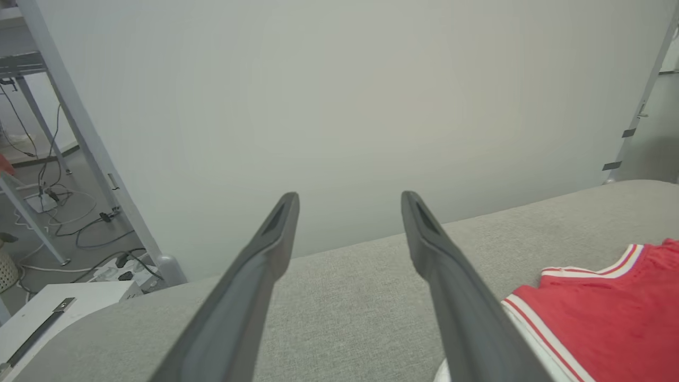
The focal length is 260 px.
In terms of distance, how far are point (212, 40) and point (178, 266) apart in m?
0.492

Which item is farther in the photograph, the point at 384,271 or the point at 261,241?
the point at 384,271

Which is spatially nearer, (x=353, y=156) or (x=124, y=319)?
(x=124, y=319)

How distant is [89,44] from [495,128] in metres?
0.747

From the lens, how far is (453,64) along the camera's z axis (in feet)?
1.562

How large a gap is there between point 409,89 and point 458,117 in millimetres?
128

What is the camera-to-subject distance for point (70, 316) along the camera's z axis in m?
0.530

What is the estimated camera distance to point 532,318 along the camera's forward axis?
24.0cm

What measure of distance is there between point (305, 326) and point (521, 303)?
220 mm

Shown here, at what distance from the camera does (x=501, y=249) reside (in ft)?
1.120

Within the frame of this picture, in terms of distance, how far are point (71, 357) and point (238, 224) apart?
0.325 m

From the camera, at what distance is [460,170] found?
59.0 cm

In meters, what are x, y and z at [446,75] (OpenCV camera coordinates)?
(0.203, -0.201, 0.484)

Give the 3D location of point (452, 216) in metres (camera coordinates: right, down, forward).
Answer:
(0.285, 0.086, 0.648)

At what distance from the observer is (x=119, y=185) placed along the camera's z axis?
19.07 inches

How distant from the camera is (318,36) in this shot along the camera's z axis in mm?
419

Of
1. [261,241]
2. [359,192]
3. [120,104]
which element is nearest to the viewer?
[261,241]

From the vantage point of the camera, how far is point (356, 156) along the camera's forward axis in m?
0.533

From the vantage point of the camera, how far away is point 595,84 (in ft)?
1.792

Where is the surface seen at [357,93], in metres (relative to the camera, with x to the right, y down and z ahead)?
(0.034, -0.162, 0.473)

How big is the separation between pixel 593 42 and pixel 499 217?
43.1 cm

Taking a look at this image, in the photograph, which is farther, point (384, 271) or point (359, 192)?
point (359, 192)

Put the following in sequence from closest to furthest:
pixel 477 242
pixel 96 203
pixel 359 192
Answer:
1. pixel 477 242
2. pixel 359 192
3. pixel 96 203
